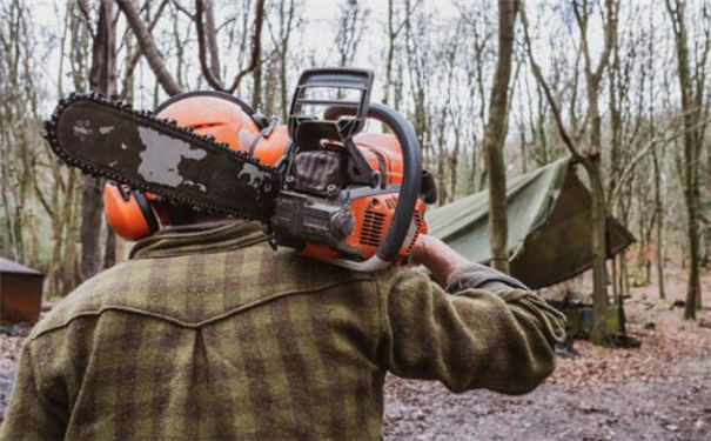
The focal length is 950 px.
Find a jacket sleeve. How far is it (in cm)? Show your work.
Position in the image: (468, 331)
Edge pixels: (381, 316), (559, 340)
Apparent size = sqrt((559 - 381)^2 + (340 - 316)^2) = 180 px
Physical size: about 25.3 cm
Distance = focal length * physical size / apparent size = 950 * 25.3 / 180 = 133.5 cm
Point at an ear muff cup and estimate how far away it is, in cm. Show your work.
Position in the image: (128, 213)
Edge pixels: (104, 187), (151, 234)
Apparent size = sqrt((151 - 104)^2 + (234 - 187)^2) = 66 px
Physical size: about 9.8 cm
Distance = focal length * physical size / apparent size = 950 * 9.8 / 66 = 141.1 cm
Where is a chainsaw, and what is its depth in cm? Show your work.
Position in the image: (284, 195)
Edge pixels: (45, 135), (433, 195)
Apparent size = sqrt((433 - 45)^2 + (195 - 135)^2) = 393 px
Physical size: about 53.4 cm
Distance = focal length * physical size / apparent size = 950 * 53.4 / 393 = 129.1 cm
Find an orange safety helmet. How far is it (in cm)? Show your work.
Position in the image: (202, 121)
Edge pixels: (108, 222), (252, 109)
Apparent size = sqrt((252 - 108)^2 + (222 - 109)^2) = 183 px
Physical size: about 27.2 cm
Distance = focal length * physical size / apparent size = 950 * 27.2 / 183 = 141.2 cm
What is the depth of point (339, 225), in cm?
125.7
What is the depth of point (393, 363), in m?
1.294
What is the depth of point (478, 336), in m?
1.325
